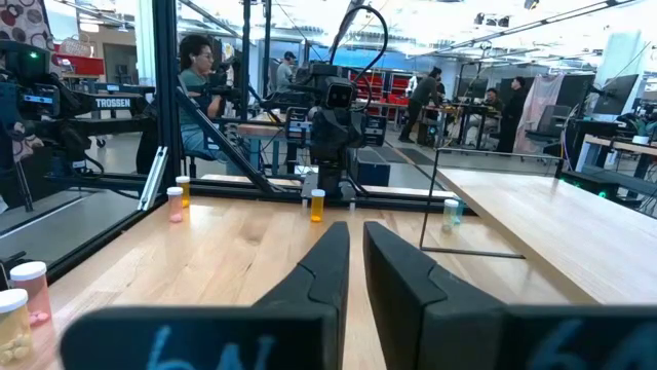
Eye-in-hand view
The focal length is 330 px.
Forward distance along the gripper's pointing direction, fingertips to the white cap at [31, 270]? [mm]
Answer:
178 mm.
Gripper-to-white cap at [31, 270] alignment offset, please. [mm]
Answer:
Left by 309 mm, down by 142 mm.
